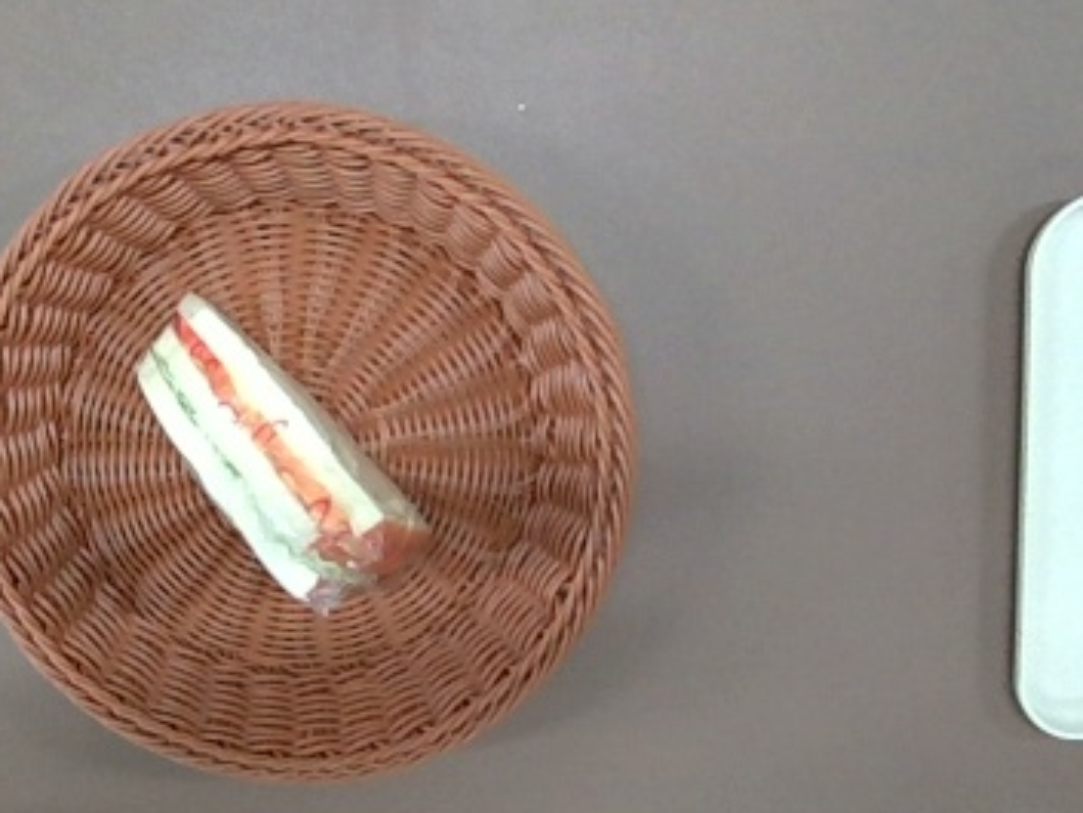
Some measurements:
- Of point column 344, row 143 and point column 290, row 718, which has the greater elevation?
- Point column 344, row 143 is higher.
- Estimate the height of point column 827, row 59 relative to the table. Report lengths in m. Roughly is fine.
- Its height is 0.00 meters.
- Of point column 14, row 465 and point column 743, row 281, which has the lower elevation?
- It's point column 743, row 281.
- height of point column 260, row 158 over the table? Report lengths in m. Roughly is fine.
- Its height is 0.05 meters.
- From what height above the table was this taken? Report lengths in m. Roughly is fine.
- The camera is at 0.56 meters.
